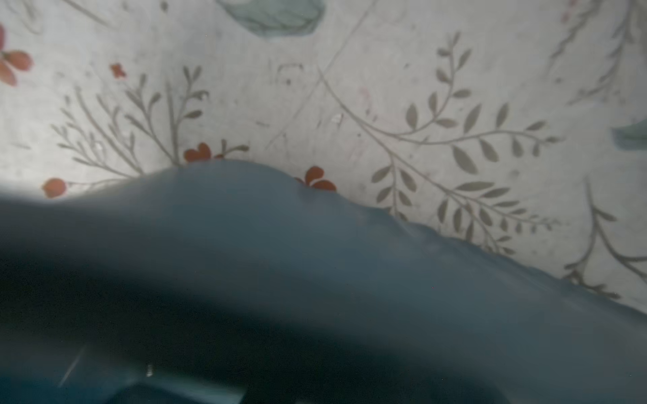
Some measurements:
What distance separates pixel <400, 207> from the camera?
8.3 cm
What distance is pixel <224, 47> from the camera at?
6.4 cm
Give me the depth of pixel <60, 29>.
6.1 cm
Estimate how far from the lens pixel <64, 72> is.
6.5 cm
Tell me if pixel <547, 46> is beyond 3 cm from the camera. Answer yes or no.
Yes
